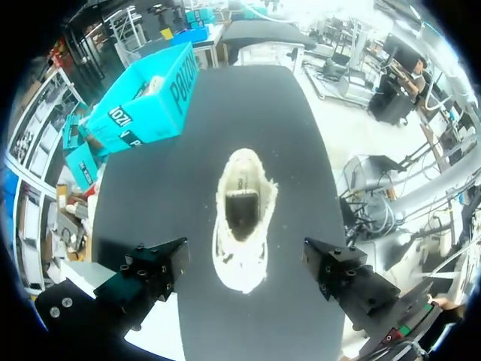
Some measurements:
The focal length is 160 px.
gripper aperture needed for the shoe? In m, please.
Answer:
0.073 meters
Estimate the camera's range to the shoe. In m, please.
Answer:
0.245 meters
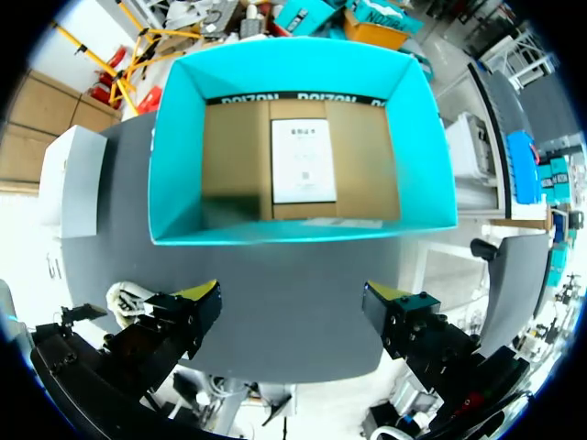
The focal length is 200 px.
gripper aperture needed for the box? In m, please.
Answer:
0.109 meters
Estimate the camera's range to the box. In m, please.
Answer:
0.344 meters
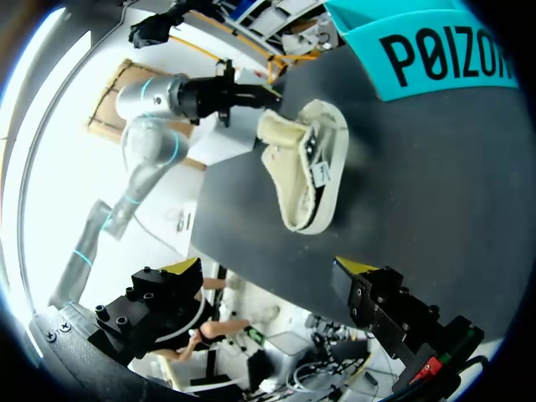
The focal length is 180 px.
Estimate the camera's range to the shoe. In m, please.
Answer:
0.238 meters
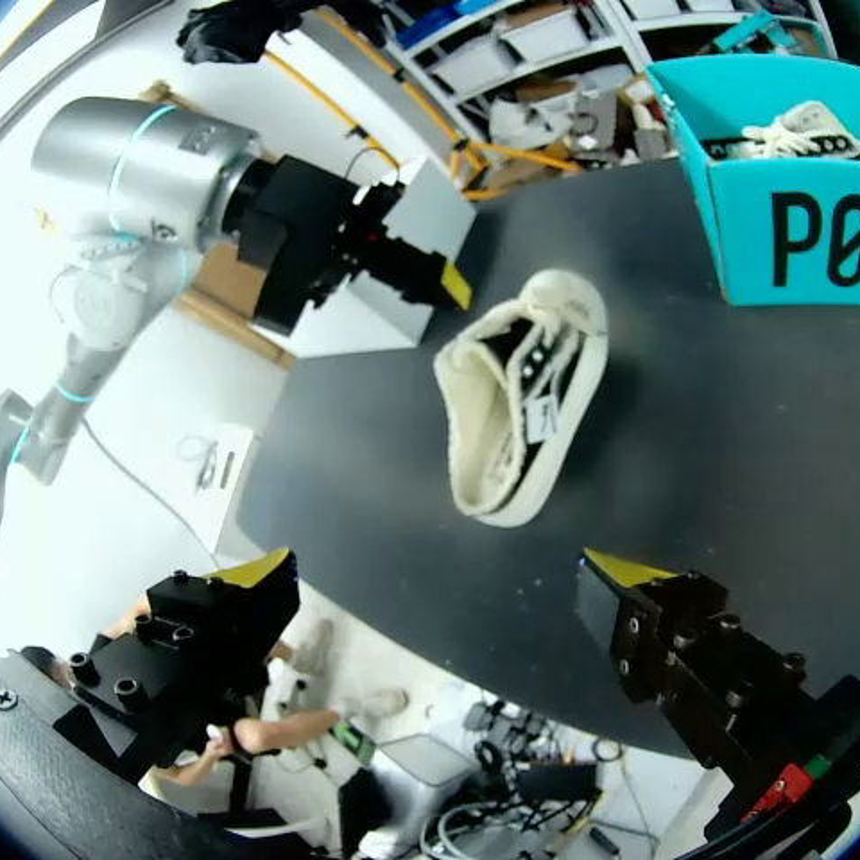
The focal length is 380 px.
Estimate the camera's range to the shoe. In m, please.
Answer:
0.281 meters
